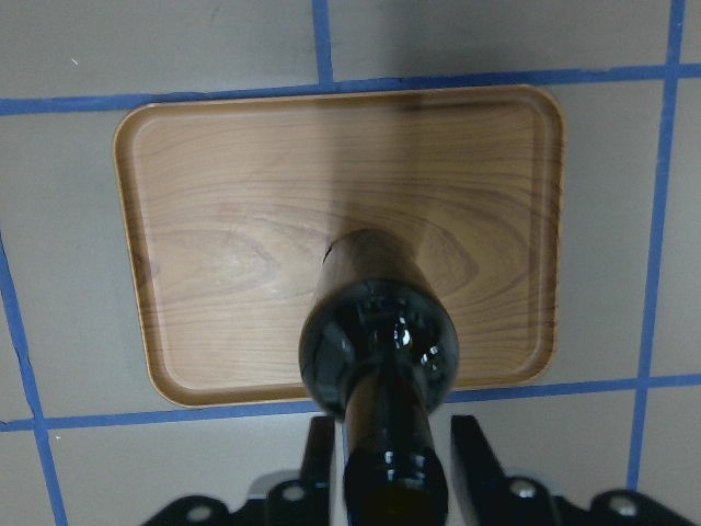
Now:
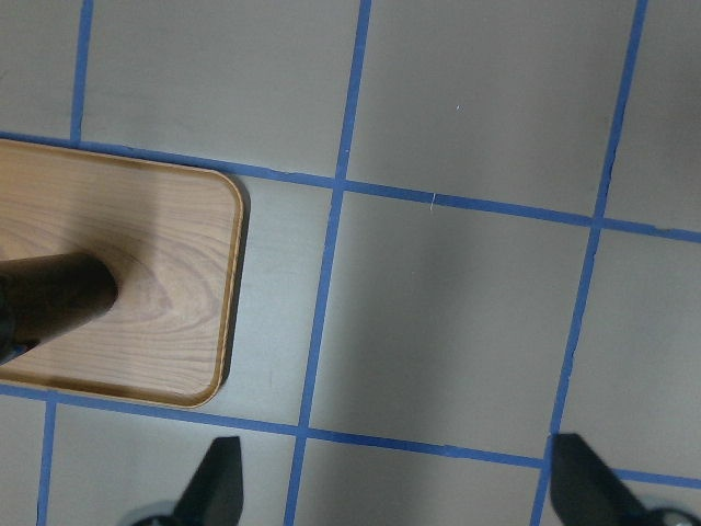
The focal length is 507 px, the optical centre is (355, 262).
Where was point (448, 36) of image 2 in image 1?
out of view
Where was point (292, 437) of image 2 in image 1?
[632, 391]
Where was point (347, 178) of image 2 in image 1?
[681, 60]
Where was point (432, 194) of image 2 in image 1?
out of view
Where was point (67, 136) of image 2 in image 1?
[315, 79]
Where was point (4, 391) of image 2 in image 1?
[290, 411]
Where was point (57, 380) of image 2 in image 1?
hidden
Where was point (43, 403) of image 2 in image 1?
hidden
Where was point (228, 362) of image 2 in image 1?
[552, 321]
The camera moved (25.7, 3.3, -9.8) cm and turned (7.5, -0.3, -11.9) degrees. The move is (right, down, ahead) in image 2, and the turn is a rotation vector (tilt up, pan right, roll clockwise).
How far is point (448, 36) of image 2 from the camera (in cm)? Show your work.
In image 1: out of view, so can't triangulate
Depth by eye: about 45.0 cm
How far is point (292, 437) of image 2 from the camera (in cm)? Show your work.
In image 1: (632, 391)
Lens distortion: small
Corrected for the turn = (632, 391) rotated by (-7.5, 0.3, 11.9) degrees = (608, 523)
Shift in x = 608 - 292 = 316 px
Pixels from centre = 608 - 355 = 253 px
Depth = (focal length * move right - pixels from centre * move ahead) / shift = (507 * 25.7 - 253 * (-9.8)) / 316 = (13029.9 - (-2479.4)) / 316 = 15509.3 / 316 = 49.1 cm
